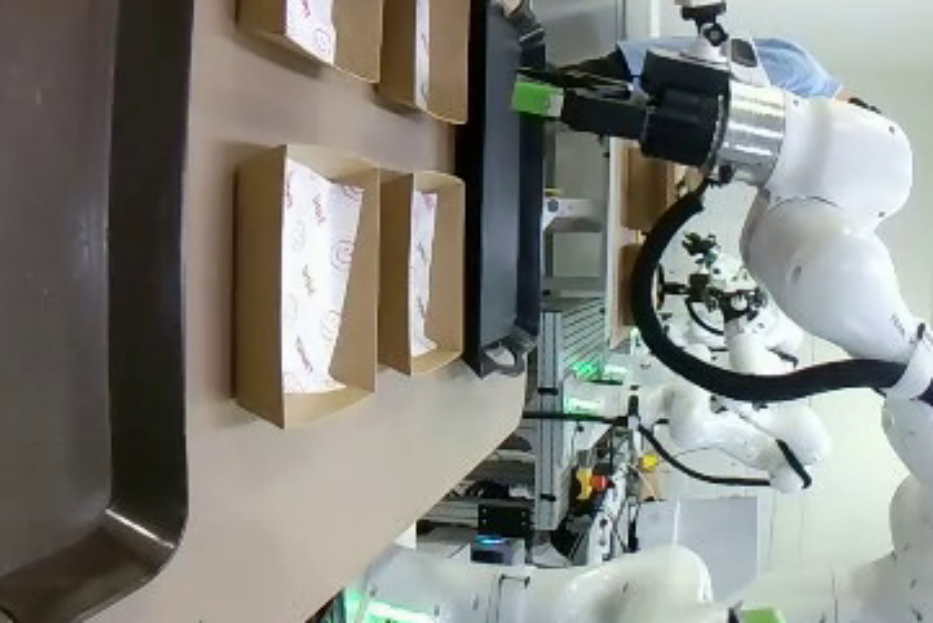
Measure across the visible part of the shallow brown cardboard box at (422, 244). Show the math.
Real span ≈ 15.2 cm
Opposite edges: (422, 174), (422, 373)
Span in pixels = 373 − 174 = 199 px
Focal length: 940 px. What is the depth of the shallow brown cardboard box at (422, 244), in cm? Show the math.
Depth = focal length × real span ÷ span in pixels = 940 × 15.2 ÷ 199 = 71.8 cm
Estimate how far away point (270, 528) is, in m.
0.50
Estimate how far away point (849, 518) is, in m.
4.25
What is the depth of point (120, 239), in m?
0.35
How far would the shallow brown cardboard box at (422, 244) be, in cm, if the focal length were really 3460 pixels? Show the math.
Depth = focal length × real span ÷ span in pixels = 3460 × 15.2 ÷ 199 = 264.3 cm
